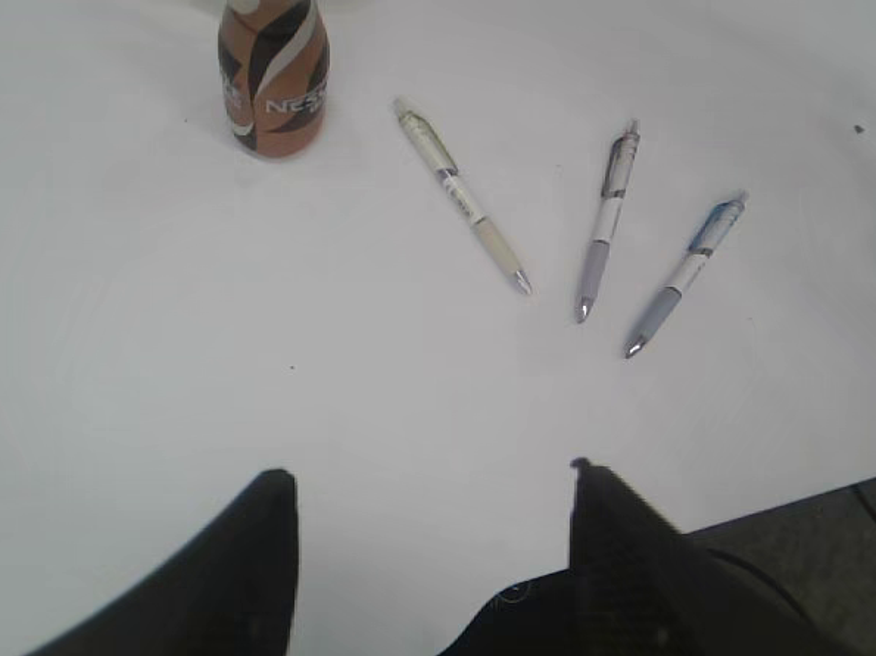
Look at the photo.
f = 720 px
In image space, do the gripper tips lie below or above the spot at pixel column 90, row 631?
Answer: above
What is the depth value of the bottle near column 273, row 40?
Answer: roughly 34.1 centimeters
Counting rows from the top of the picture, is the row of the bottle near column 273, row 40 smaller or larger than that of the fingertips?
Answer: smaller
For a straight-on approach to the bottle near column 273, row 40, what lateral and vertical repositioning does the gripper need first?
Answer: 7.4 centimeters left, 7.6 centimeters up
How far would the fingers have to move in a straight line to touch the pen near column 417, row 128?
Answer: roughly 37.2 centimeters
